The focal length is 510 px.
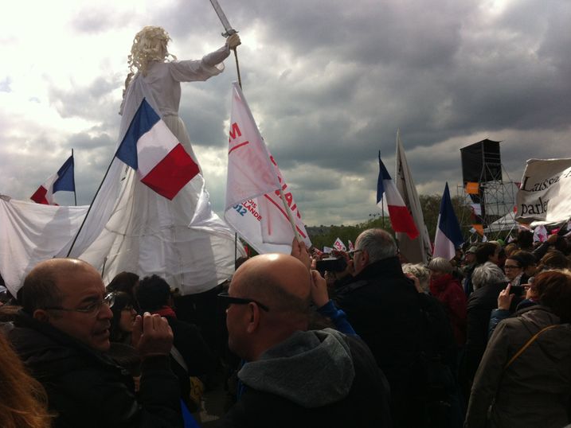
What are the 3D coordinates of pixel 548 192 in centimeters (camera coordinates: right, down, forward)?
(399, -32, 775)

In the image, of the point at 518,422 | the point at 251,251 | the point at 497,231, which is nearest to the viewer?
the point at 518,422

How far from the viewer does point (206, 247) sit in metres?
8.02

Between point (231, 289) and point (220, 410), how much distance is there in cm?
461

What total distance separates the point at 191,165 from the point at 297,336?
4.79 metres

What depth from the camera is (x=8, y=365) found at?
1294 millimetres

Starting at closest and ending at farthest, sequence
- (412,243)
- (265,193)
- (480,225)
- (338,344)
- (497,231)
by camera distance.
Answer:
(338,344) → (265,193) → (412,243) → (480,225) → (497,231)

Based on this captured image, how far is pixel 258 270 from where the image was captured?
1.83 meters

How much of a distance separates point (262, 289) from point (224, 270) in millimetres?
6276

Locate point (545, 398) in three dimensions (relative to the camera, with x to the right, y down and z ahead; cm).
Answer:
(161, 114, 316)

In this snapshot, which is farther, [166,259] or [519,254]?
[166,259]

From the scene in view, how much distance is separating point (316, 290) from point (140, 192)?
6.13m

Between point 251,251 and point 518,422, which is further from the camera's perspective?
point 251,251

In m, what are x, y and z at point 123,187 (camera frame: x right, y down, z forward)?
(-2.57, -0.42, 8.10)

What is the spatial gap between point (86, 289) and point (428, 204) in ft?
243

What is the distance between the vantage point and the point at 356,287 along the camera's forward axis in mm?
3492

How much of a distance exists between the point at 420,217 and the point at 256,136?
131 inches

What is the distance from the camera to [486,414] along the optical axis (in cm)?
329

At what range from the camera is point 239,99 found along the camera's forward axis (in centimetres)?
516

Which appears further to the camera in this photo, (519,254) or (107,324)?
(519,254)

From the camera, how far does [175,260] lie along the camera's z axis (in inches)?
309

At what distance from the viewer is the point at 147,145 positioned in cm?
621

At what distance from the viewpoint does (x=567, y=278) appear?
3.29 m
